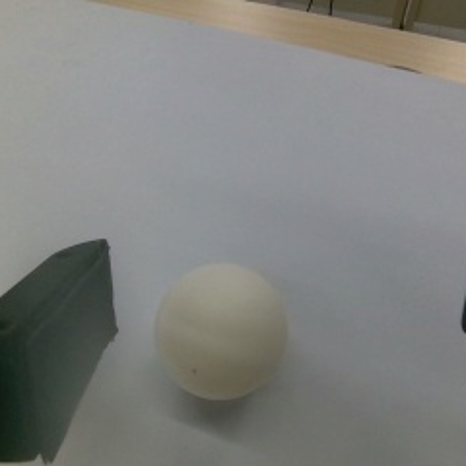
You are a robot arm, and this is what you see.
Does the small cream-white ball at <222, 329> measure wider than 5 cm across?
no
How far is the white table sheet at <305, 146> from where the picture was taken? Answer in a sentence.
It's 21.8 cm away.
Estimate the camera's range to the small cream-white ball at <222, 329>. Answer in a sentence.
The small cream-white ball at <222, 329> sits about 11.5 cm away.
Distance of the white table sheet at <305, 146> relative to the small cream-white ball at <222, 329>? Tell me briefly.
About 13.0 cm apart.
